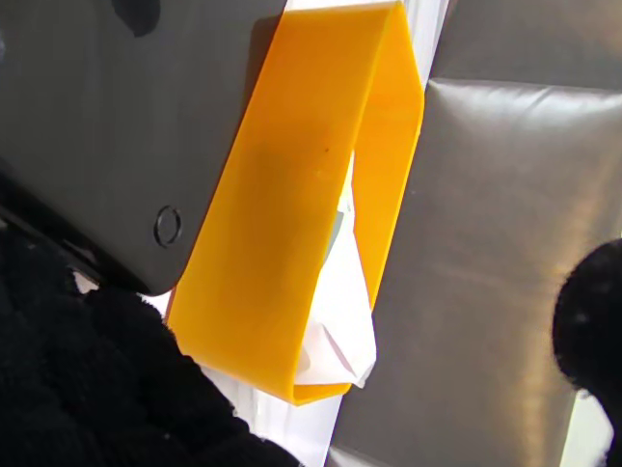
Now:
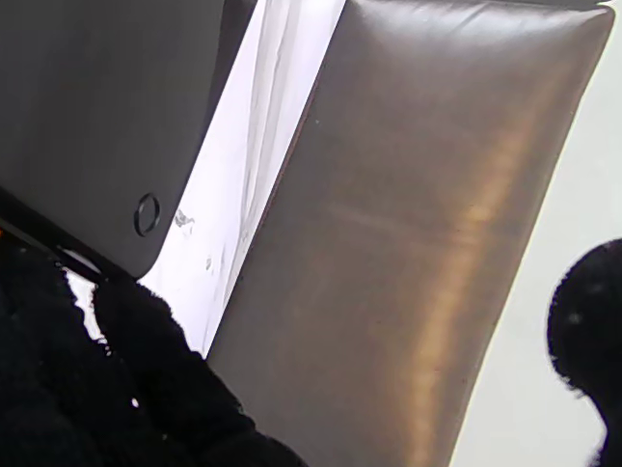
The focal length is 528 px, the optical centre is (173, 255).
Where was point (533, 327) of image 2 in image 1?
hidden
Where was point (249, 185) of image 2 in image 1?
hidden
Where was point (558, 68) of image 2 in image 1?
[618, 145]
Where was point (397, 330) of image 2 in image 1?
[505, 364]
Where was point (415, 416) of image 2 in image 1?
[527, 431]
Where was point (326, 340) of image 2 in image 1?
[445, 374]
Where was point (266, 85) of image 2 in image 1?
hidden
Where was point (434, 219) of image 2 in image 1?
[526, 273]
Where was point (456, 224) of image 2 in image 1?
[545, 277]
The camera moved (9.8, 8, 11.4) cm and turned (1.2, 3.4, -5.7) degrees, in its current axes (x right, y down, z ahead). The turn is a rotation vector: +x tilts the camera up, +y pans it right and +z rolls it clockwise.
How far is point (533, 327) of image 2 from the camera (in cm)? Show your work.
Same point in image 1: hidden, so can't triangulate
Depth by eye ≈ 32.2 cm
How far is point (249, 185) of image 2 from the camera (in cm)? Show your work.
Same point in image 1: hidden, so can't triangulate
Depth by eye ≈ 39.8 cm
